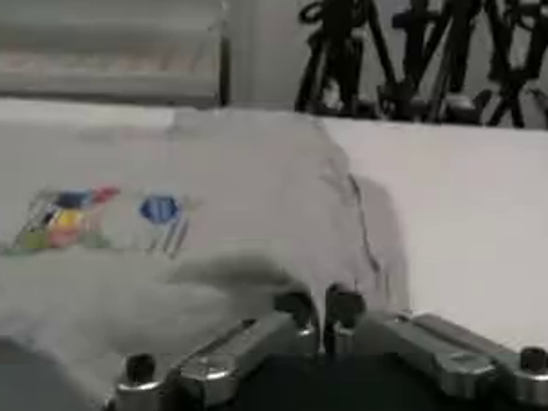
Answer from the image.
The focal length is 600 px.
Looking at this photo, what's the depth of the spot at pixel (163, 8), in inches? 57.2 in
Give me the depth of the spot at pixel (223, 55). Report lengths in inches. 40.6 in
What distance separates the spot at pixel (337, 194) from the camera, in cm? 57.7 cm
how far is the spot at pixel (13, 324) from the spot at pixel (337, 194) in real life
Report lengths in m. 0.309 m
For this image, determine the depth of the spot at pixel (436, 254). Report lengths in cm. 50.5 cm
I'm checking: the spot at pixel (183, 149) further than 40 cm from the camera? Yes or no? Yes
